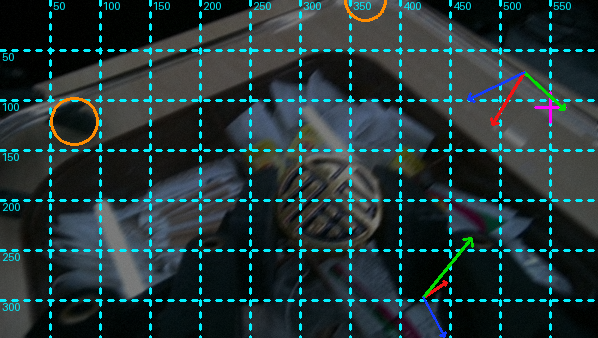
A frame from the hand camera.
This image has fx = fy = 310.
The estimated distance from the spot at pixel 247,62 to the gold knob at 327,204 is two hundred eighty-nine millimetres.
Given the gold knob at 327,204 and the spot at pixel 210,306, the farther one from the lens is the gold knob at 327,204.
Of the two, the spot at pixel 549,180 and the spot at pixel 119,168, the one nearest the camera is the spot at pixel 119,168.
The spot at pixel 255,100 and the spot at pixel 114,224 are one hundred twenty-nine millimetres apart.
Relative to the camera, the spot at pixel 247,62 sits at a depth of three hundred forty-one millimetres.
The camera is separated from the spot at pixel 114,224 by one hundred ninety-four millimetres.
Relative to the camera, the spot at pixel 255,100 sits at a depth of two hundred thirty-six millimetres.
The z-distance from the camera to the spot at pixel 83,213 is two hundred millimetres.
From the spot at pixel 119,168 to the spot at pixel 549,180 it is three hundred thirty-three millimetres.
